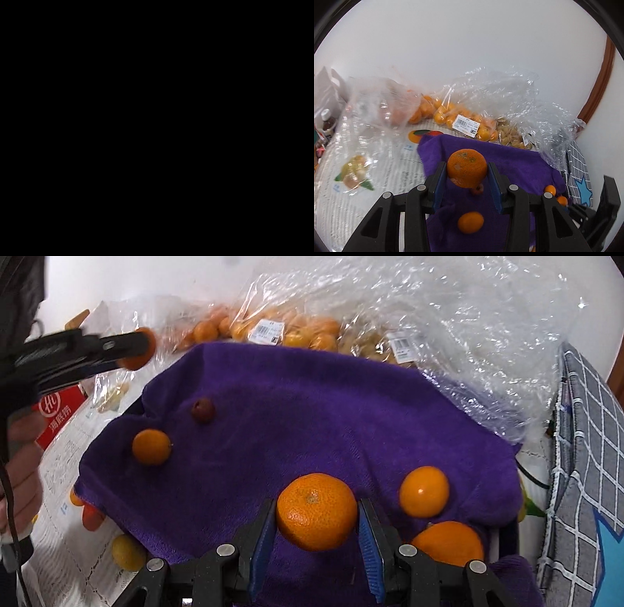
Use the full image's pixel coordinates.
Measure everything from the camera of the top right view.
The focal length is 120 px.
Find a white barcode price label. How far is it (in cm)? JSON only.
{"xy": [467, 126], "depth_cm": 28.0}
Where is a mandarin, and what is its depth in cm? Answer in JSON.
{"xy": [467, 167], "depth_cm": 10.7}
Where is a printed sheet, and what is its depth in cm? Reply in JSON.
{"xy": [372, 164], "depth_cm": 15.2}
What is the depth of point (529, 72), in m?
0.313
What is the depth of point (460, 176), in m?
0.106
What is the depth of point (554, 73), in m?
0.311
